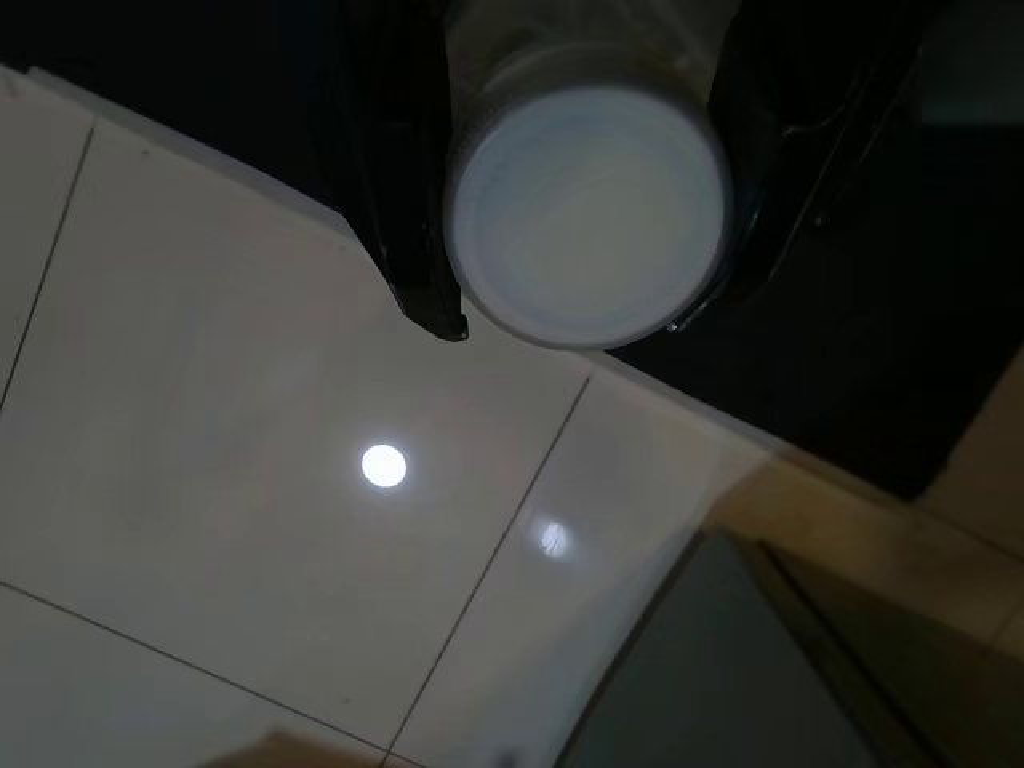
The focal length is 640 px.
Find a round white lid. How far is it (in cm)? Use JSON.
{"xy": [588, 199], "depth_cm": 7.2}
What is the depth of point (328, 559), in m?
0.809
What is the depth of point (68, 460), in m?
0.794
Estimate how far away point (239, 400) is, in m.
0.773
